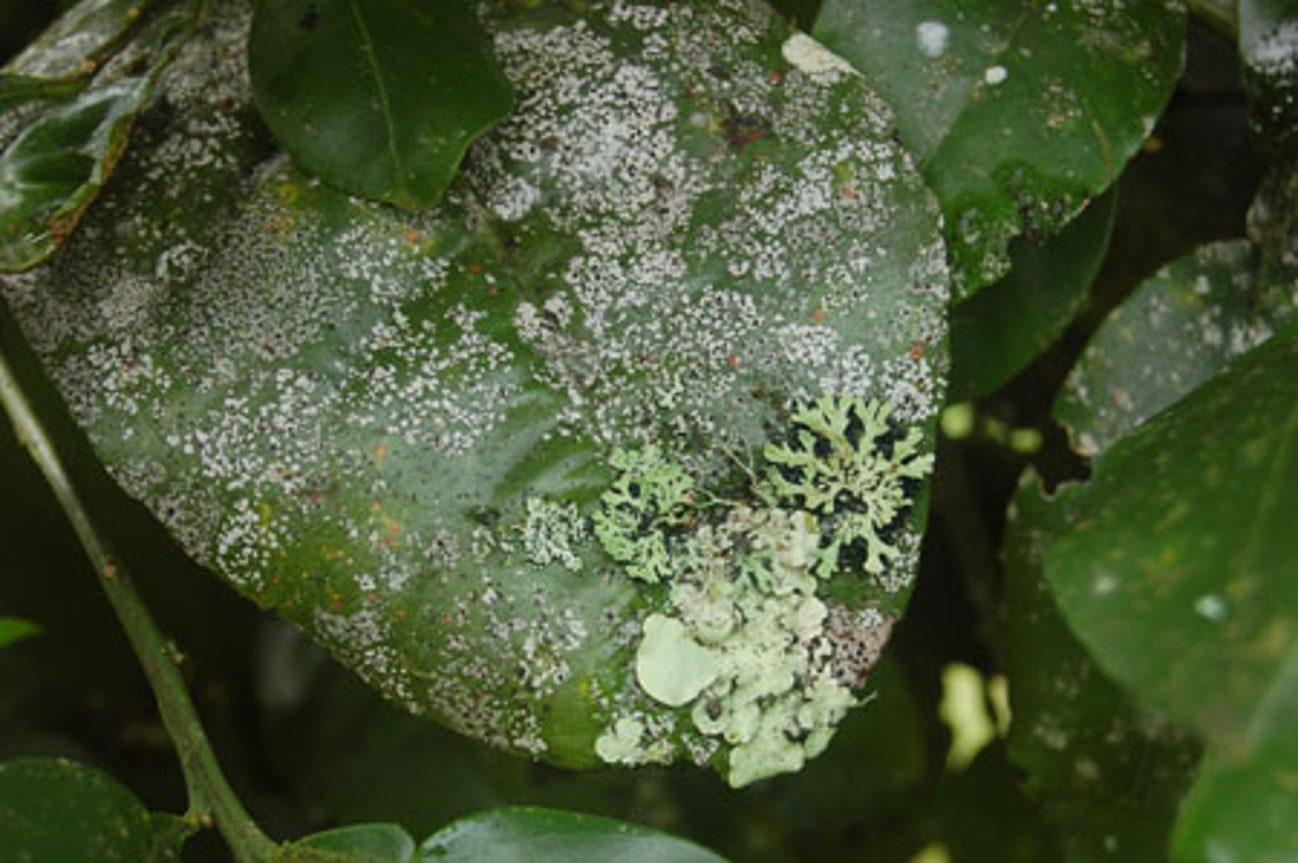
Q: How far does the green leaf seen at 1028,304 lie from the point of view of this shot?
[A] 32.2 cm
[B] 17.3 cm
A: B
